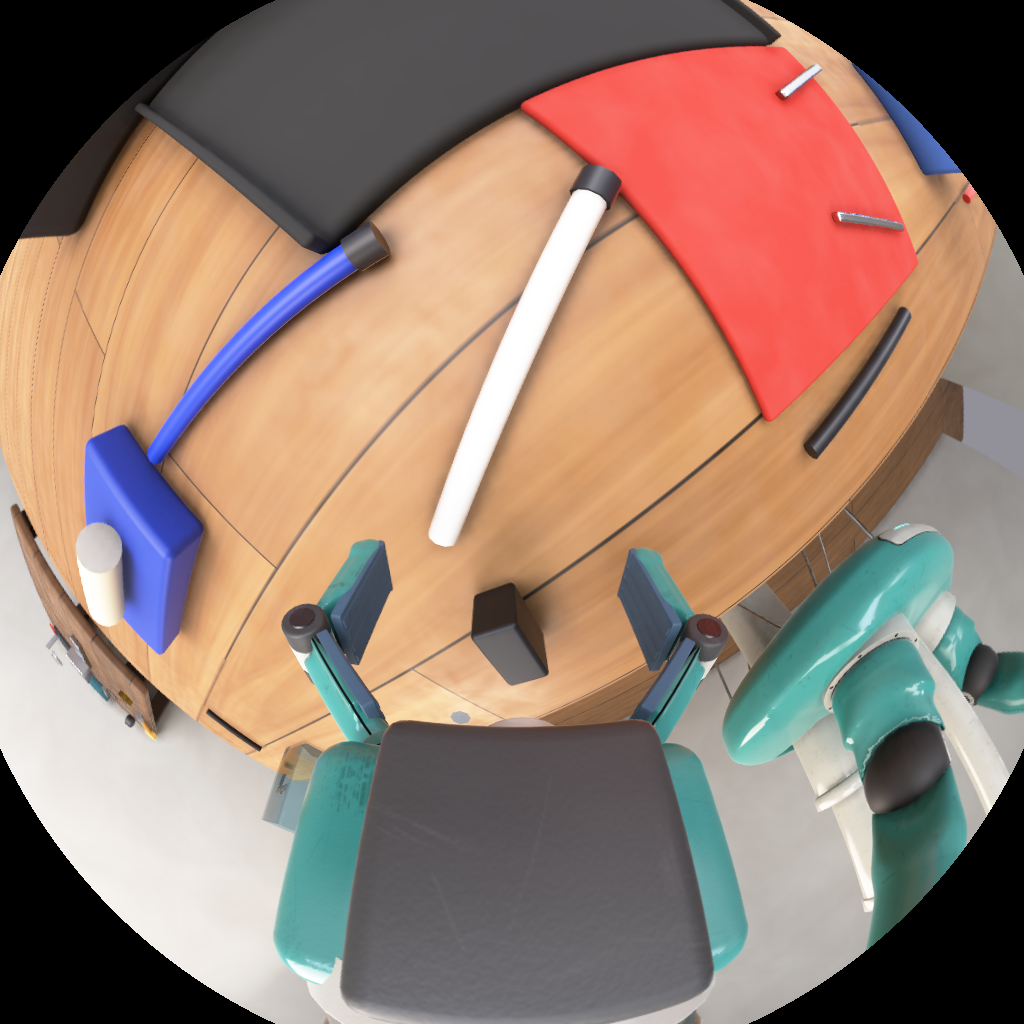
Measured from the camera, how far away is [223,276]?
11.0 cm

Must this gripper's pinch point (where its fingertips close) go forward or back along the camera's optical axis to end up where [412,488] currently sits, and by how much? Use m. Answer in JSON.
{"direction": "forward", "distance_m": 0.041}

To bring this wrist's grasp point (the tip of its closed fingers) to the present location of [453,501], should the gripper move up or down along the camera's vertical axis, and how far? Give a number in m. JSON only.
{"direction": "up", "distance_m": 0.028}

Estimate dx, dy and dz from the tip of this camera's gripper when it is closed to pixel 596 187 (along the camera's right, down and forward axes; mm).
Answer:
(37, -158, -42)

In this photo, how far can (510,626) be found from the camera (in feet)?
0.563

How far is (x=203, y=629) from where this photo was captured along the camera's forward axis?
0.786 feet

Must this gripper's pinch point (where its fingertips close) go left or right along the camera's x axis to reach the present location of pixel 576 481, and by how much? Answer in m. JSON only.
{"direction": "right", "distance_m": 0.036}

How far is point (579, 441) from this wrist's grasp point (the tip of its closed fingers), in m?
0.075

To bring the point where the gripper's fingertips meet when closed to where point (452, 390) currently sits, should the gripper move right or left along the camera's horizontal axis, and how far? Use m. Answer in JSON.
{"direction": "left", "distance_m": 0.026}

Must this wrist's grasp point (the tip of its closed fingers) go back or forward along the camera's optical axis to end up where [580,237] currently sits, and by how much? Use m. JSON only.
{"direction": "back", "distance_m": 0.028}

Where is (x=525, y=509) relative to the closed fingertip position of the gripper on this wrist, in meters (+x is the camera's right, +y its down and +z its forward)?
(0.009, -0.024, 0.048)

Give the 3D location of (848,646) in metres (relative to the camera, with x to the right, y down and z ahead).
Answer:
(0.368, 0.147, 0.219)

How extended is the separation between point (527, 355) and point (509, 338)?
0.011m

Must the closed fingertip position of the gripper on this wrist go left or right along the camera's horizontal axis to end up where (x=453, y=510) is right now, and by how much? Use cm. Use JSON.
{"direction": "left", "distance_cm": 2.6}

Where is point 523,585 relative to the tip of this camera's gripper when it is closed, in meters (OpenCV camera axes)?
(0.009, 0.022, 0.072)

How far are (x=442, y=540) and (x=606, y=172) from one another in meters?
0.195

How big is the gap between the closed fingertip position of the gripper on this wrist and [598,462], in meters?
0.077

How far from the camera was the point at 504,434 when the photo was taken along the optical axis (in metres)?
0.163

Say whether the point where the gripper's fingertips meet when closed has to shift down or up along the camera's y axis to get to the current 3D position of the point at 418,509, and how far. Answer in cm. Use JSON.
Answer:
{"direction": "up", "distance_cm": 2.4}
